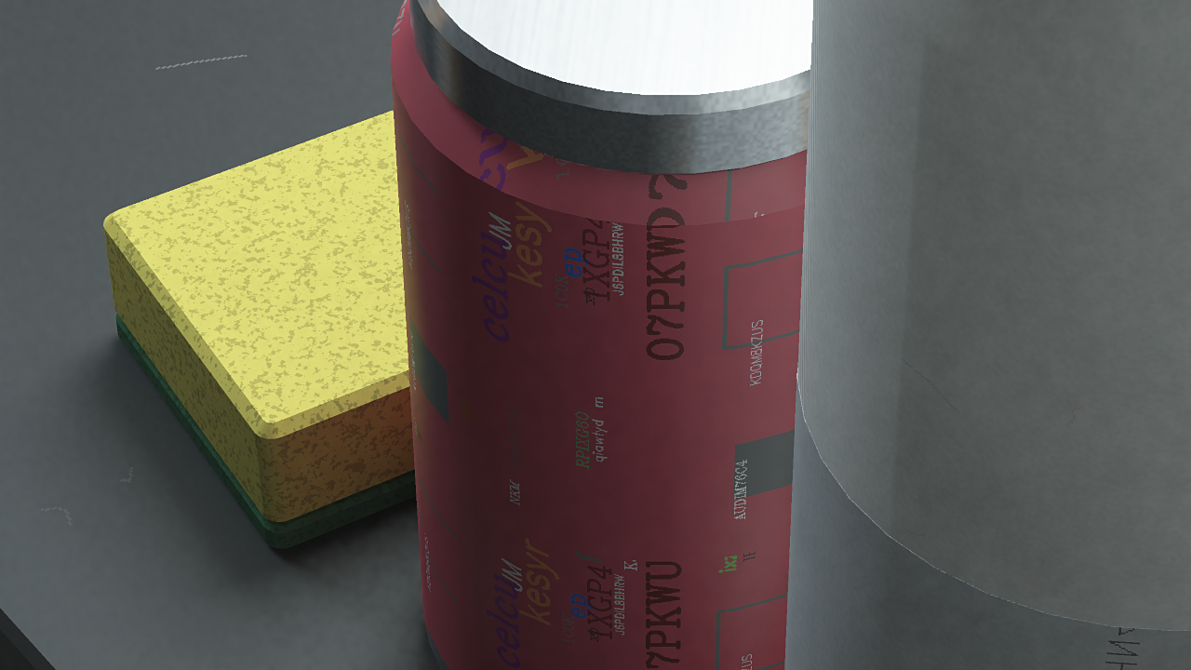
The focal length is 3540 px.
Query: How far away does point column 404, row 422 sit from the point where this was shot? Use cm. Number only.
Result: 64.6
Query: How far from point column 126, row 223 is point column 404, row 422? Use cm. Number only.
Result: 7.0
Query: Which has the lower depth value, point column 126, row 223 or point column 1028, row 530?
Result: point column 1028, row 530
Query: Is point column 1140, row 109 out past 80 centimeters from the camera?
Result: No.
Query: How much distance lies between point column 773, row 596 and point column 1028, row 530, point to point? Use cm. Number only.
Result: 16.1
Query: Is it the case that point column 285, row 244 lies farther from the camera than point column 773, row 596?
Result: Yes.
Query: Along the viewing direction, how far away is point column 222, row 212? Use cm. Number only.
Result: 67.3
